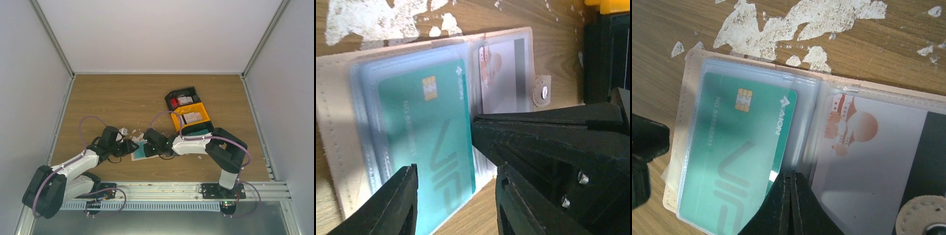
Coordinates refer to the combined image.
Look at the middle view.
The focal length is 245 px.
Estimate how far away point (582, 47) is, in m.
0.282
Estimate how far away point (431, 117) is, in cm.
11.8
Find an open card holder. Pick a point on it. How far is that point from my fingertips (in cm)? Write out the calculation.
Where the fingertips would meet: at (456, 180), depth ≈ 9.5 cm
Open card holder: at (328, 110), depth ≈ 9.2 cm
Ahead = object depth - fingertip depth = 9.2 - 9.5 = -0.3 cm
Right of the fingertips ≈ -4.8 cm
Down from the fingertips ≈ -2.8 cm
Distance = √(ahead² + right² + down²) = √((-0.3)² + (-4.8)² + (-2.8)²) = 5.6 cm
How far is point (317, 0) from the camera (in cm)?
8.9
